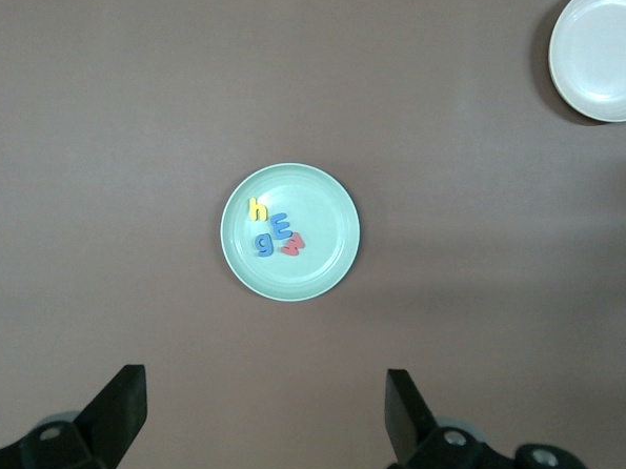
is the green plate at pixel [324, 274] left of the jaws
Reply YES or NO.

NO

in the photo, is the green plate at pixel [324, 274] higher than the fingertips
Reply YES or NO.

YES

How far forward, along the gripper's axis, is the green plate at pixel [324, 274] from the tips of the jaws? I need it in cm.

approximately 43.7 centimetres

